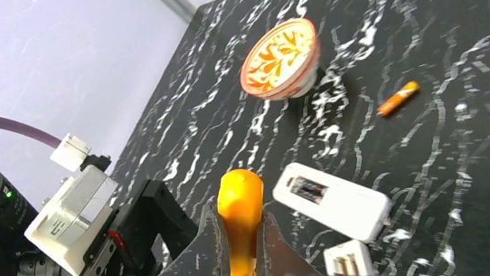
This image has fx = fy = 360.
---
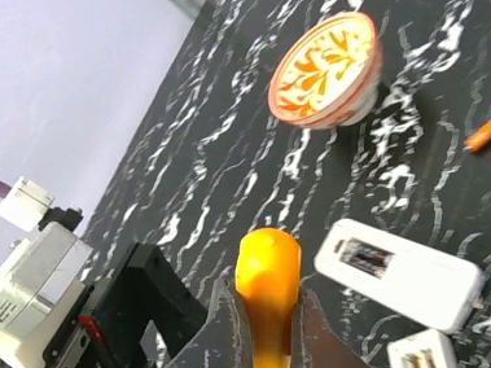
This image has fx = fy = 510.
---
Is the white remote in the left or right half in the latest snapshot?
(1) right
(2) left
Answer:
1
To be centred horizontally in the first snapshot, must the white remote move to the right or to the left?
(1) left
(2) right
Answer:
1
